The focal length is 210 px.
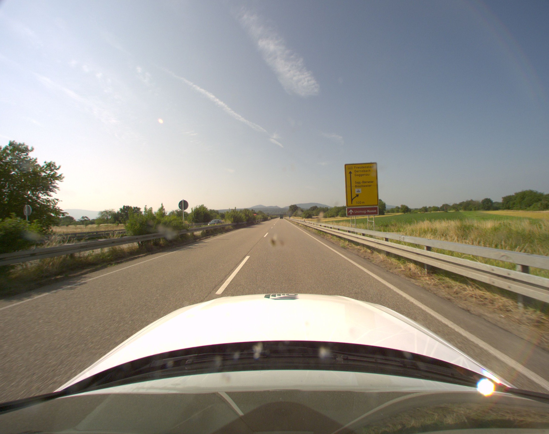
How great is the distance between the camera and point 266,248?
1005 centimetres

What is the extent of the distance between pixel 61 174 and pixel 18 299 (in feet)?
93.3

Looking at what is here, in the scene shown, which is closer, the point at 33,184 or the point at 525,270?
the point at 525,270

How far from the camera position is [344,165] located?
1506cm

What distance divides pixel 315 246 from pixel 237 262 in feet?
16.2

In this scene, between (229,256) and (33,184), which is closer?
(229,256)

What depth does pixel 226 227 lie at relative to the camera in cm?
2572

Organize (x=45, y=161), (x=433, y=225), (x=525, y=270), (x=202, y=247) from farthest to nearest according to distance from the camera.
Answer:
(x=45, y=161), (x=433, y=225), (x=202, y=247), (x=525, y=270)

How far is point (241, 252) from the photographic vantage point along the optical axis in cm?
897

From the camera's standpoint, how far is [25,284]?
5.30 metres

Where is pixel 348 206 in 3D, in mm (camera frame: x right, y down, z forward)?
(5239, -694, 15323)

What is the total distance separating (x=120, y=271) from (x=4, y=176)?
23.8 meters

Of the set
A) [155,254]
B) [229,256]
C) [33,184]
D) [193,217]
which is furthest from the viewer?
[193,217]

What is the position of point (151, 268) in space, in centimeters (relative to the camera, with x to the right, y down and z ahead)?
(-388, 159, 627)

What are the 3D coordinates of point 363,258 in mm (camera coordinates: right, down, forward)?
(3019, 1511, 7311)

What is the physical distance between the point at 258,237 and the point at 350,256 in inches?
355

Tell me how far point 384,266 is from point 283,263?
329 cm

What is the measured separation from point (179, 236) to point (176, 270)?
8.97 m

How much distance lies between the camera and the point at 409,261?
5.77 metres

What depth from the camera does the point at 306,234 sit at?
18.6 m

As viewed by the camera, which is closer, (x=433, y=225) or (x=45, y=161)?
(x=433, y=225)

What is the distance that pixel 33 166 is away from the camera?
21.5 m

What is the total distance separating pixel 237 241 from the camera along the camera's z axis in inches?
532
